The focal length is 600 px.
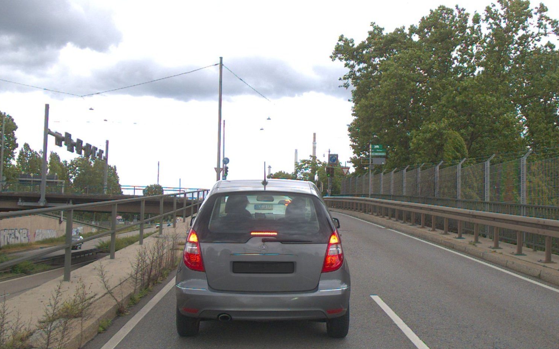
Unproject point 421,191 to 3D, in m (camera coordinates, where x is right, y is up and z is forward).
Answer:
(5.80, -0.68, 24.54)

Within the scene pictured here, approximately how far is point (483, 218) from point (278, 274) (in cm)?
1057

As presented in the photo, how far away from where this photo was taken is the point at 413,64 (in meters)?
36.5

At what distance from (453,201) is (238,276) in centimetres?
1533

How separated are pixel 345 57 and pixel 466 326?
127 feet

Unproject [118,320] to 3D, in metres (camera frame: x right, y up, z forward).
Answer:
(-1.79, -1.55, 6.73)

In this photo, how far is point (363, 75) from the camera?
47.0 metres

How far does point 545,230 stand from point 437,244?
482 cm

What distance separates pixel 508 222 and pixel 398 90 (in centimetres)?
2236

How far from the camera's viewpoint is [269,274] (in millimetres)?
5688

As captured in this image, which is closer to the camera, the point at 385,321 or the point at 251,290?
the point at 251,290

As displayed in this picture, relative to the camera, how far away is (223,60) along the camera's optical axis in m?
51.6

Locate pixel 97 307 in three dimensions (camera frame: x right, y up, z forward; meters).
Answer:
(-1.89, -1.31, 6.27)

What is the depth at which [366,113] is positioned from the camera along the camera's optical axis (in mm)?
36437

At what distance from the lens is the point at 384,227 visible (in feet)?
75.1

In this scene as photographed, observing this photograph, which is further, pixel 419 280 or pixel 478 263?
pixel 478 263

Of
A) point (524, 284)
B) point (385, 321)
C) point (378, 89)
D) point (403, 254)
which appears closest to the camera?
point (385, 321)

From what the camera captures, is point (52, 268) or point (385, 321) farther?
point (52, 268)

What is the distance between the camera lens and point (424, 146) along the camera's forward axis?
31.8 m

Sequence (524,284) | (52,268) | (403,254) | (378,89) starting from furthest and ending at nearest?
(52,268) > (378,89) > (403,254) > (524,284)

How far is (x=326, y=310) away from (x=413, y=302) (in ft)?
9.26

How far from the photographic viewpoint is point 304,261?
5.67m

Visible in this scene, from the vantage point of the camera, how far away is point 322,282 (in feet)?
18.6
